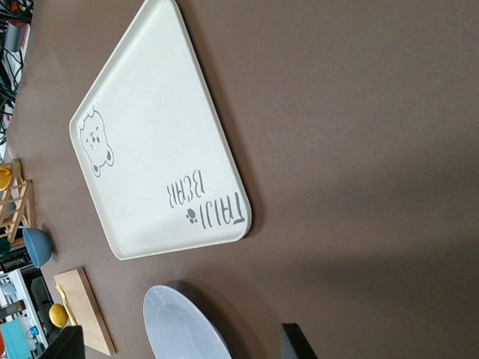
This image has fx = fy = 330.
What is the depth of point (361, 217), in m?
0.246
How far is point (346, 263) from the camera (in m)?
0.267
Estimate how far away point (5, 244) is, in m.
1.142
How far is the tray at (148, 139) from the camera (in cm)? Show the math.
Actual size ≈ 26.6 cm
Edges: (115, 49), (187, 248)
Size in the image = √((187 − 115)² + (248 − 49)²) = 212 px
Distance from the camera = focal length × actual size / size in the image = 330 × 26.6 / 212 = 41.4 cm
